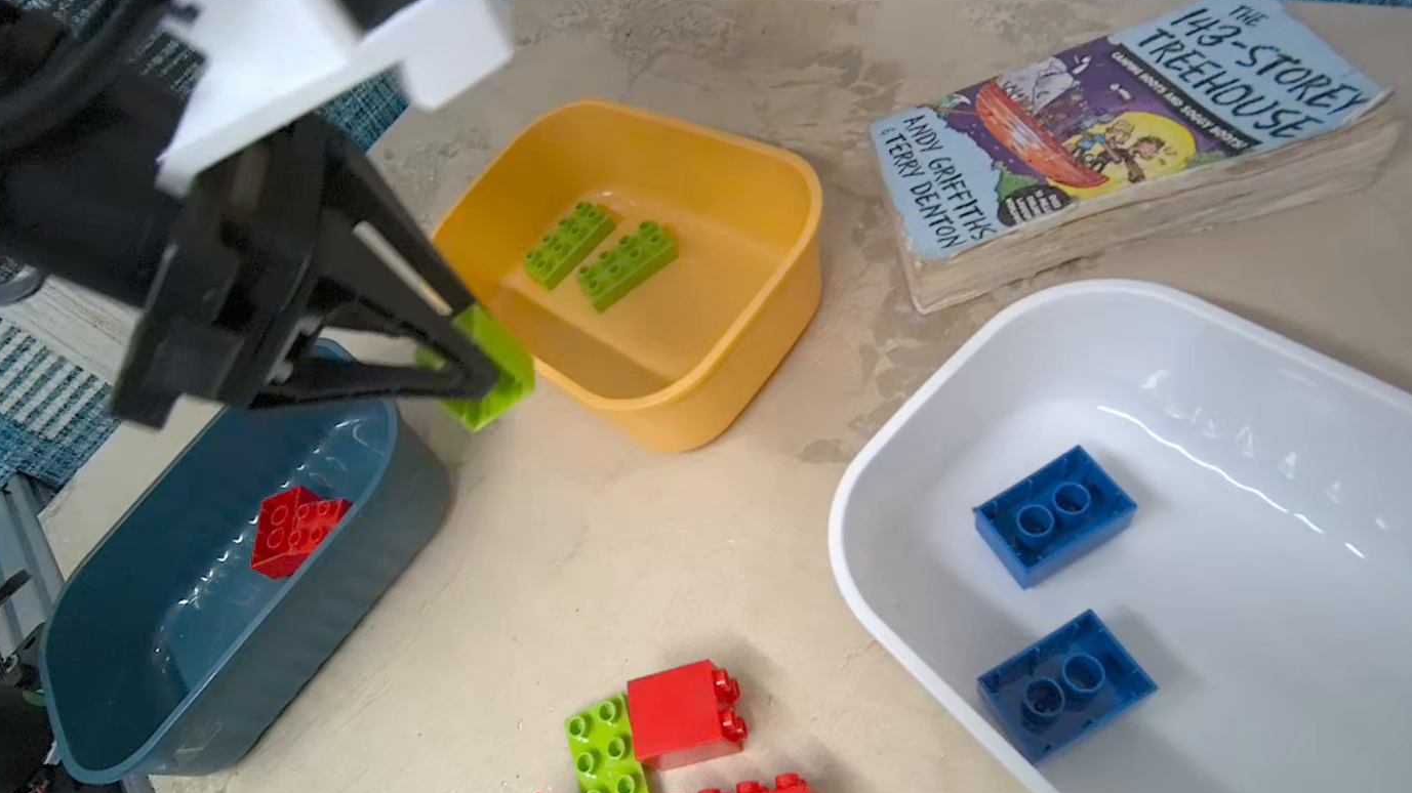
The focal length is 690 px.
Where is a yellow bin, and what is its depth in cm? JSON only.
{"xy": [729, 204], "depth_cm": 42.8}
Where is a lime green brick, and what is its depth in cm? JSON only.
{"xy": [600, 729], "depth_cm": 32.3}
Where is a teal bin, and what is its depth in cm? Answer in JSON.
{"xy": [183, 643], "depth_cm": 46.5}
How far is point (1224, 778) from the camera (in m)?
0.245
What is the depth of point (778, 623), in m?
0.330
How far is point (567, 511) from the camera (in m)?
0.403
